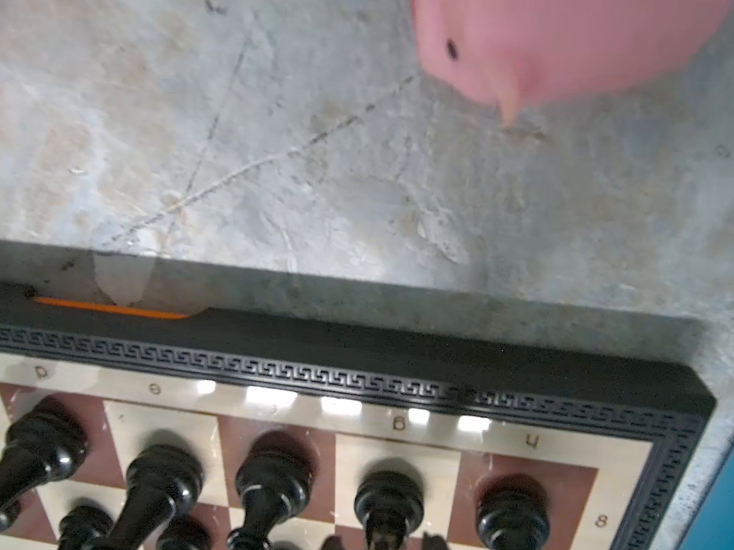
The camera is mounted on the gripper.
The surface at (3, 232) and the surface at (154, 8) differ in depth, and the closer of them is the surface at (154, 8).
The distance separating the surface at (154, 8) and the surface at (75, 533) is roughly 5 in.
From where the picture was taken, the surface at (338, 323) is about 4 in away.
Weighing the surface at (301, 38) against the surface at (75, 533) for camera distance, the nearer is the surface at (301, 38).
